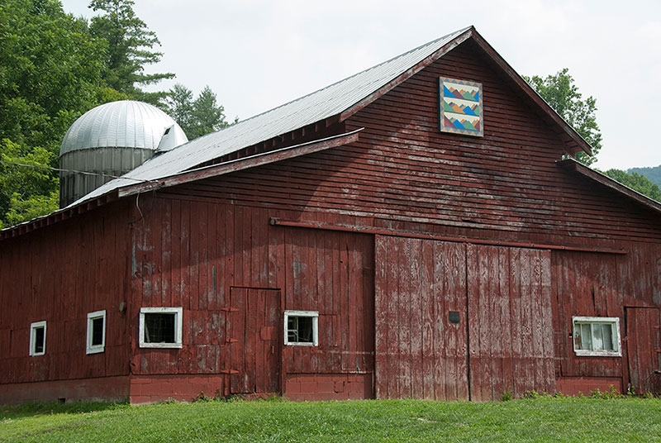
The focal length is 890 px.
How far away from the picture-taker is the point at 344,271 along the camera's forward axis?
65.6 feet

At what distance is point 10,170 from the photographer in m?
38.6

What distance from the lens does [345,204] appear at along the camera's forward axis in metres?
20.2

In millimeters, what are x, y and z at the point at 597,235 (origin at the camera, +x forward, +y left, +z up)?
(23188, -6967, -355)

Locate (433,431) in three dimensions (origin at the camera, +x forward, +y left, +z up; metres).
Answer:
(14.30, -1.65, -3.37)

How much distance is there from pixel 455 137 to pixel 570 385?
6.76m

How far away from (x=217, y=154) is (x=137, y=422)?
23.7ft

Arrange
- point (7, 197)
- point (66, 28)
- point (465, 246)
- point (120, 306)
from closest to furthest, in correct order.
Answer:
1. point (120, 306)
2. point (465, 246)
3. point (7, 197)
4. point (66, 28)

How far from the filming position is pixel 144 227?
18.0 m

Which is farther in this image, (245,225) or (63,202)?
(63,202)

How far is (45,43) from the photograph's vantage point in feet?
148

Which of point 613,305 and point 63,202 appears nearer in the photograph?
point 613,305

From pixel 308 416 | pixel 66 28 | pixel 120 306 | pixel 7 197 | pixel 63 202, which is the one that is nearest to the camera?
pixel 308 416

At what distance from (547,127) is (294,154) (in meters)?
7.64

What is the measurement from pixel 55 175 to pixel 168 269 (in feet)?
87.9

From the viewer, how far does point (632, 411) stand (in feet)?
54.9

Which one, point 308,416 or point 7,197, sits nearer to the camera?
point 308,416

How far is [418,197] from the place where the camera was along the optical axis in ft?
69.4

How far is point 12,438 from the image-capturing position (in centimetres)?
1537

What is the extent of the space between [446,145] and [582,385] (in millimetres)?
6896

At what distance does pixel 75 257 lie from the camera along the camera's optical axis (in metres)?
20.5

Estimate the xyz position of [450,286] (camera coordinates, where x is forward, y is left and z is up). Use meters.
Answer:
(21.09, -2.85, -1.54)

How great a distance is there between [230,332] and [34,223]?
231 inches
